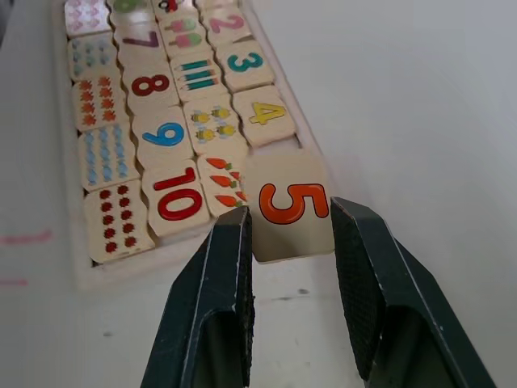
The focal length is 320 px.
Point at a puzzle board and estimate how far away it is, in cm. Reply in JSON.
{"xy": [173, 101], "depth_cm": 17.7}
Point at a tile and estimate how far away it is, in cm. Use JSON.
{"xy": [115, 210], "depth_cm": 15.0}
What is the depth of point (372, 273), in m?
0.06
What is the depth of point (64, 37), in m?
0.20
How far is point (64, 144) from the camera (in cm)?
16.7
